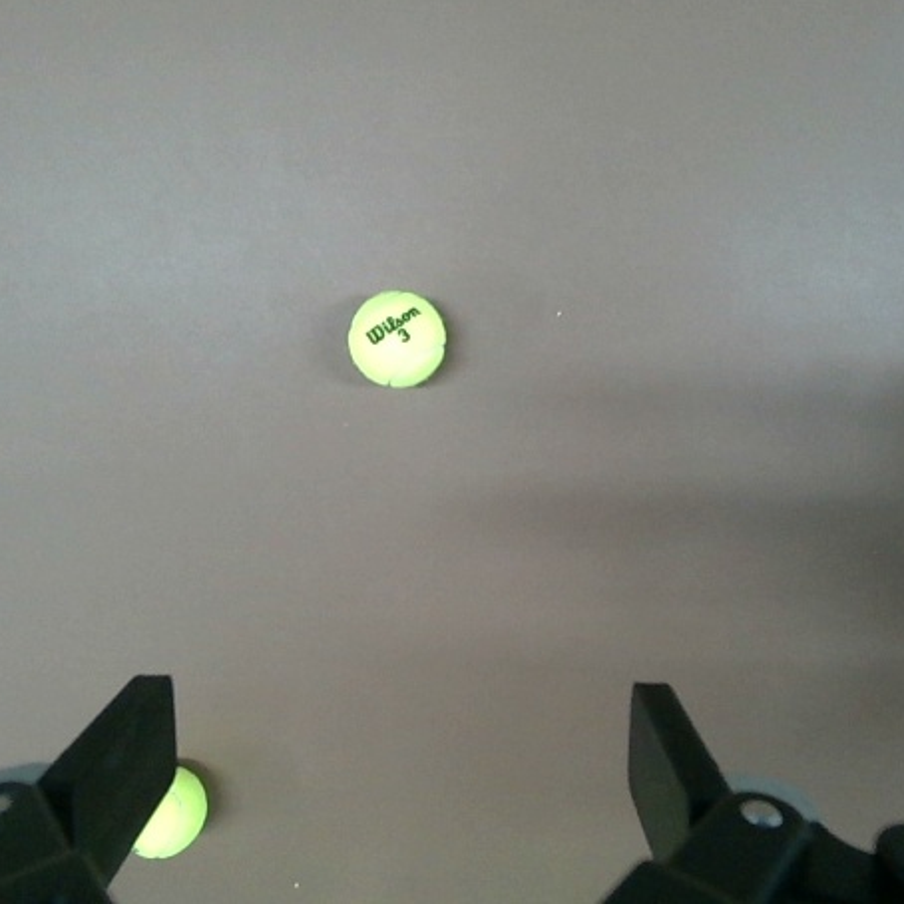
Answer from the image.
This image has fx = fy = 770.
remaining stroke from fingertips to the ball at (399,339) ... 0.37m.
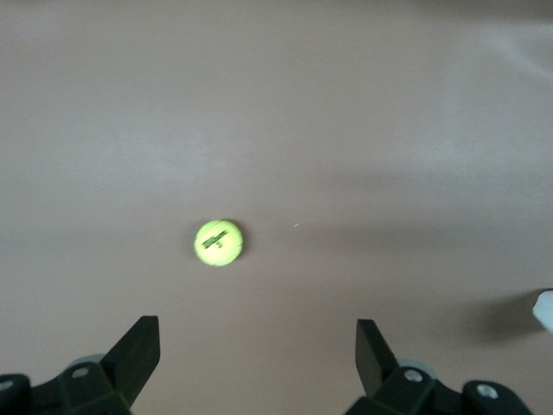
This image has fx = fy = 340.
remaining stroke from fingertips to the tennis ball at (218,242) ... 0.32m.
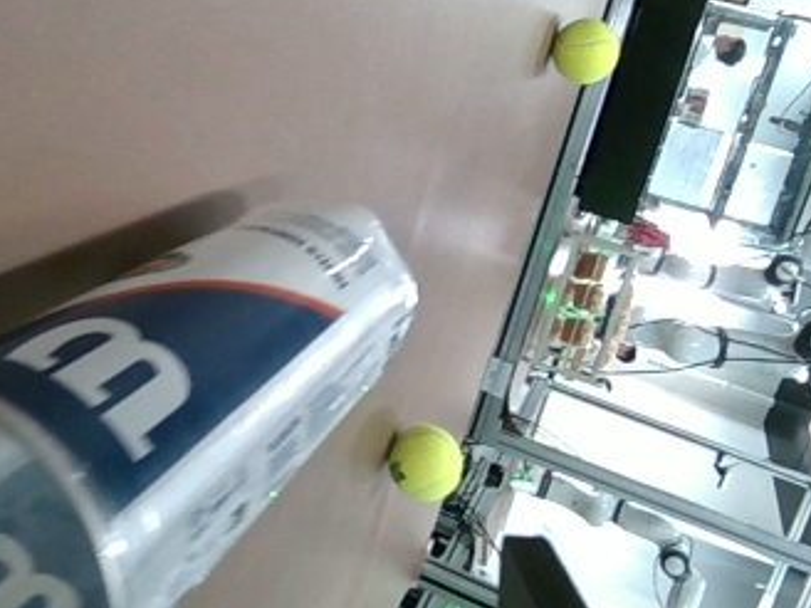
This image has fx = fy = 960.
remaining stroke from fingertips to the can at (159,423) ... 0.03m.
